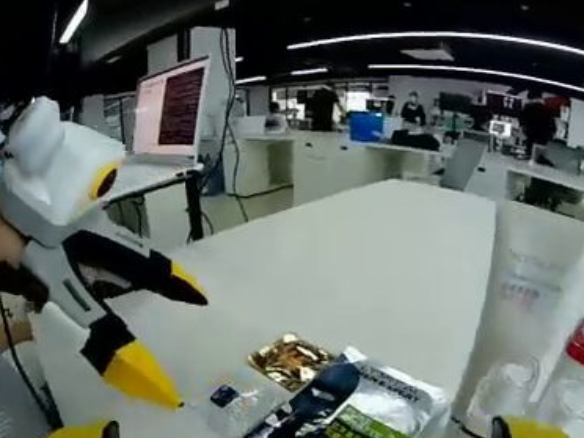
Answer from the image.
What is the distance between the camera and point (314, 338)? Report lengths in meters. 0.341 m.
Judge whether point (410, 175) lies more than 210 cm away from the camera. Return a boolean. True
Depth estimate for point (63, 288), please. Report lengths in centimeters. 16.1 cm.
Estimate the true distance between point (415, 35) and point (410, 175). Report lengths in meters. 3.024 m.
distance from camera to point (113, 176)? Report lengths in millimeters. 197 mm.
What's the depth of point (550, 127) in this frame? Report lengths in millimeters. 3077 mm.
